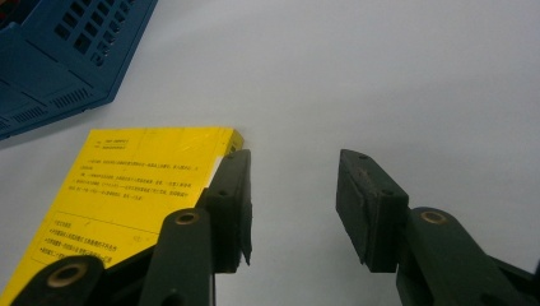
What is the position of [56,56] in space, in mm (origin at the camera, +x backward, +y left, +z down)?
(-246, 191, -88)

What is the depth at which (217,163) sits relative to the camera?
160mm

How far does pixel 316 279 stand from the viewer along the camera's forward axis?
12.4 cm

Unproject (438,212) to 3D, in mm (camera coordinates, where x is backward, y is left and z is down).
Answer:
(-71, -44, 15)

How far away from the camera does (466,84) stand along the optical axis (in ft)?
0.442

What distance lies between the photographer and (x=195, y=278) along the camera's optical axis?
0.168 feet

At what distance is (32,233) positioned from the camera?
23.9 cm

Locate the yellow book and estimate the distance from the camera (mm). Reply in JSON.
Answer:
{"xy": [121, 191], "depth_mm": 180}

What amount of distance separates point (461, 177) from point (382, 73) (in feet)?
0.238

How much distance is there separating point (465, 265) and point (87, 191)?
22.0 cm

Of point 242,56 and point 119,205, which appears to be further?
point 242,56

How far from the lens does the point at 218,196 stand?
0.240 feet

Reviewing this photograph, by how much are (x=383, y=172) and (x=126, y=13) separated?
0.359 metres

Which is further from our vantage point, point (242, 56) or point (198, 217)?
point (242, 56)

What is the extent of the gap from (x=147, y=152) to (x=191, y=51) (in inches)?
4.91

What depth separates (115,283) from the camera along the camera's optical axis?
0.062m

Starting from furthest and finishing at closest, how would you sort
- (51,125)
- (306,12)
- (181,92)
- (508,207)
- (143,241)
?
(51,125)
(181,92)
(306,12)
(143,241)
(508,207)

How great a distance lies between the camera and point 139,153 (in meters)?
0.191
